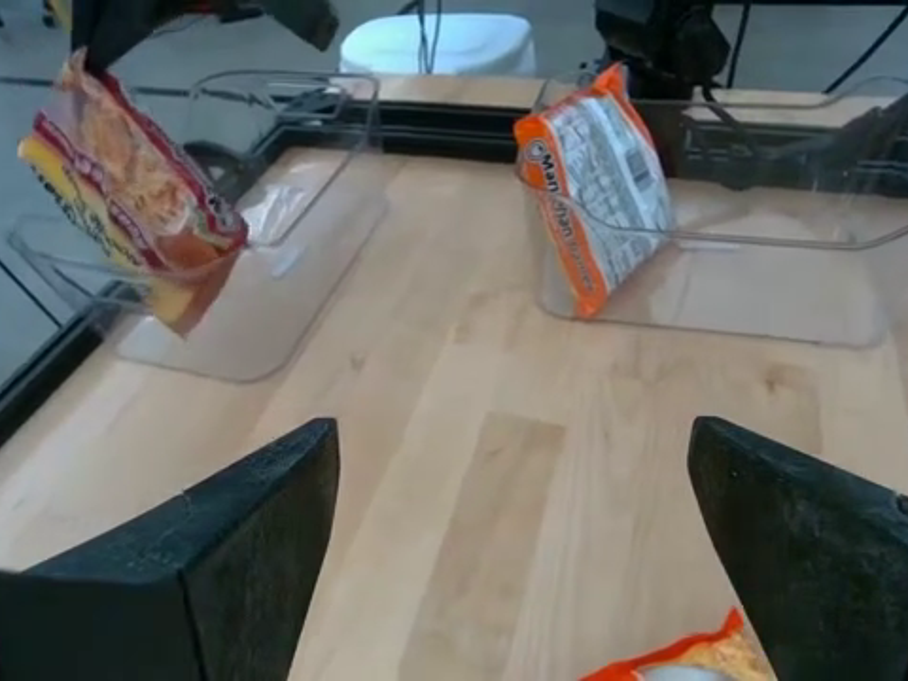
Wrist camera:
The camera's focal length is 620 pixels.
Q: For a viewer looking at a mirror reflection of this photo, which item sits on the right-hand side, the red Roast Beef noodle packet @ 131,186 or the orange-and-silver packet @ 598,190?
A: the red Roast Beef noodle packet
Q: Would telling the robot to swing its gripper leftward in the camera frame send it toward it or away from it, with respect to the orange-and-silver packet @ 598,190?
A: away from it
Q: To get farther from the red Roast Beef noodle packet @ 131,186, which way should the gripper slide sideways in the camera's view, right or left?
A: right
